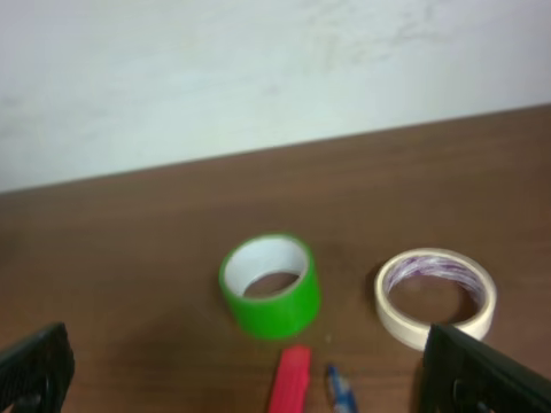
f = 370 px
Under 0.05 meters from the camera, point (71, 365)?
no

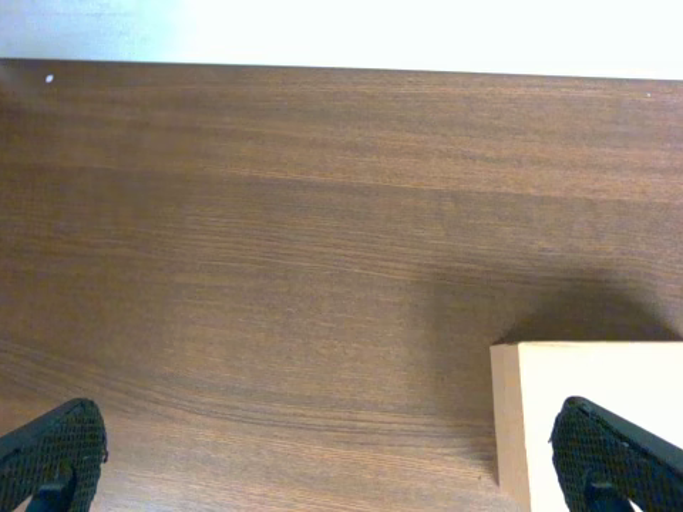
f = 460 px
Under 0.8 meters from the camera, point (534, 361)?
yes

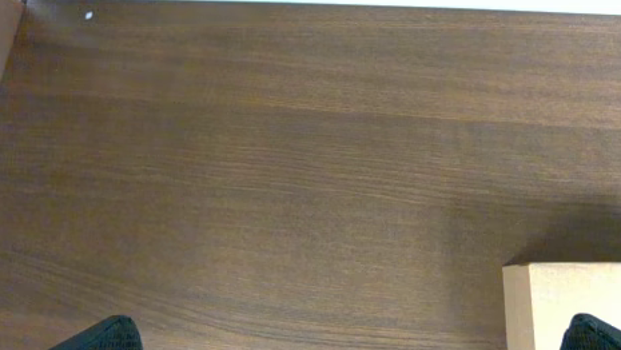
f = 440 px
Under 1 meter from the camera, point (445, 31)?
yes

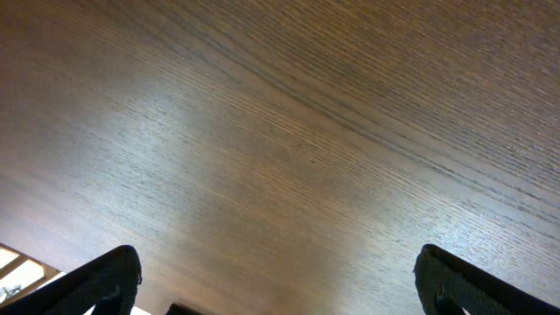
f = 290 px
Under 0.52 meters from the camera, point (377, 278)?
yes

